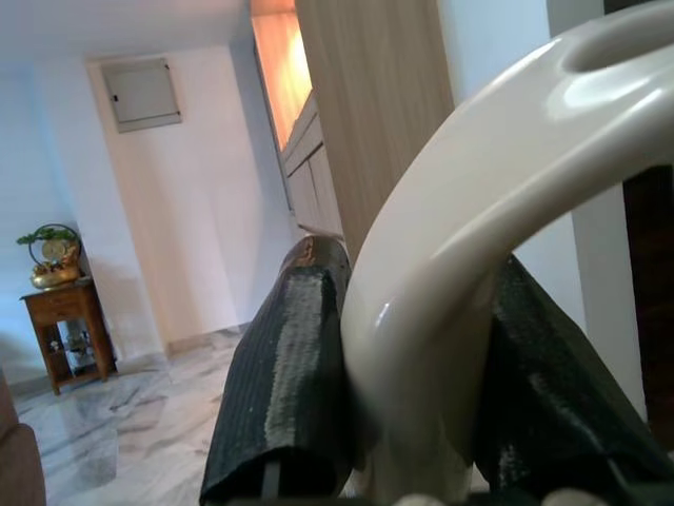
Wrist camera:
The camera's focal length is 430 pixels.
Operator: Is the surface at (595, 113) less than 3 centimetres from the camera?
Robot: Nope.
Operator: Is the surface at (597, 137) less than 3.8 centimetres from the camera?
Robot: Nope.
Operator: Is the surface at (648, 157) less than 14 centimetres from the camera?
Robot: Yep.
